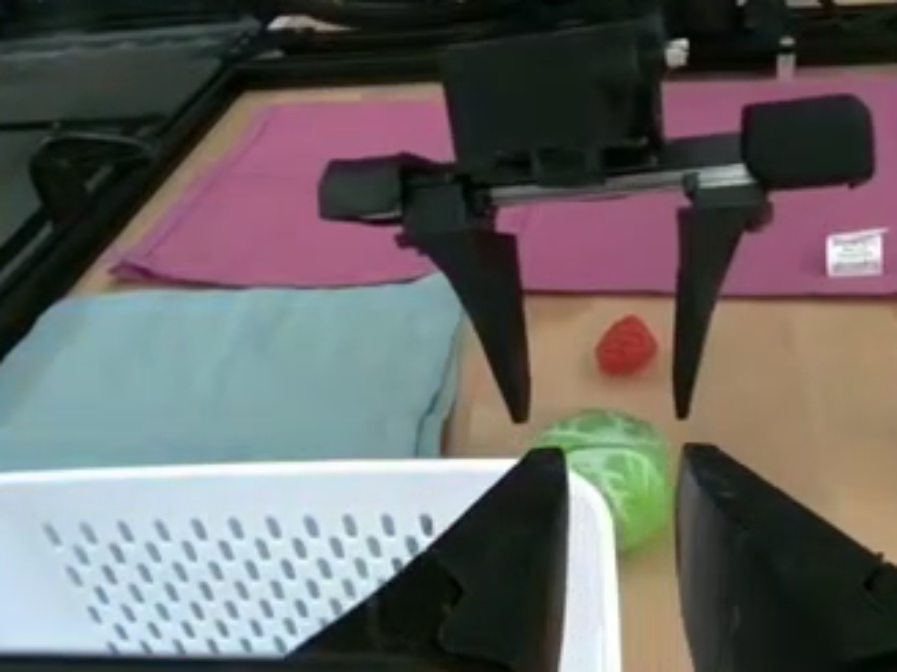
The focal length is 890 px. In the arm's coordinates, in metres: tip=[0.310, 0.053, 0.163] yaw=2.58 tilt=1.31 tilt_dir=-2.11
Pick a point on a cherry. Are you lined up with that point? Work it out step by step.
Cherry: pixel (624, 345)
Spot straight below the gripper: below the picture
Error right in the picture: about 0.011 m
Error up in the picture: about 0.234 m
Picture right, in the arm's axes = (cos(yaw), sin(yaw)) = (cos(2.58), sin(2.58)) = (-0.846, 0.533)
Picture up, in the arm's axes = (-sin(yaw), cos(yaw)) = (-0.533, -0.846)
Move = error right * picture right + error up * picture up = 0.011 * (-0.846, 0.533) + 0.234 * (-0.533, -0.846) = (-0.134, -0.192) m
New position = tip + move = (0.310, 0.053) + (-0.134, -0.192) = (0.176, -0.139) m
Distance to move = sqrt((-0.134)^2 + (-0.192)^2) = 0.234 m
Lined up (within 0.02 m)? 0.234 >= 0.02, so no
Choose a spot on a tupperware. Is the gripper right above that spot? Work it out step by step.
Tupperware: pixel (154, 583)
Spot straight below the gripper: below the picture
Error right in the picture: about -0.139 m
Error up in the picture: about 0.092 m
Picture right, in the arm's axes = (cos(yaw), sin(yaw)) = (cos(2.58), sin(2.58)) = (-0.846, 0.533)
Picture up, in the arm's axes = (-sin(yaw), cos(yaw)) = (-0.533, -0.846)
Move = error right * picture right + error up * picture up = -0.139 * (-0.846, 0.533) + 0.092 * (-0.533, -0.846) = (0.069, -0.152) m
New position = tip + move = (0.310, 0.053) + (0.069, -0.152) = (0.379, -0.099) m
Distance to move = sqrt(0.069^2 + (-0.152)^2) = 0.167 m
Lined up (within 0.02 m)? 0.167 >= 0.02, so no
